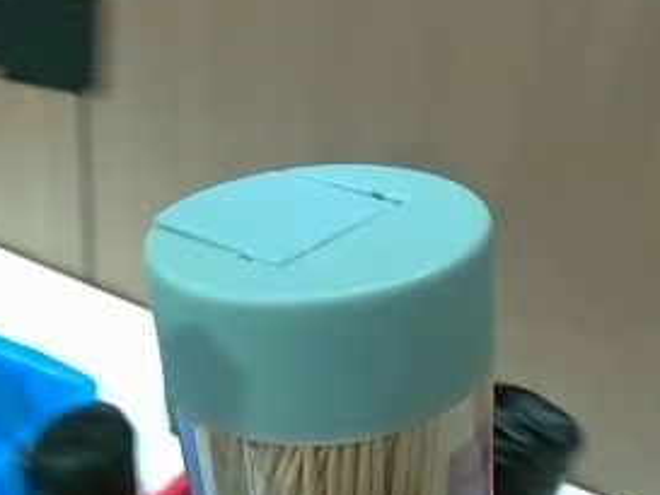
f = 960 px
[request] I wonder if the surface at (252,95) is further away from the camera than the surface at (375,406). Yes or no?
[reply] Yes.
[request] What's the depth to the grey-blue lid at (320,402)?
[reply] Roughly 10.8 cm.
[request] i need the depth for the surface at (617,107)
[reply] Roughly 48.5 cm.
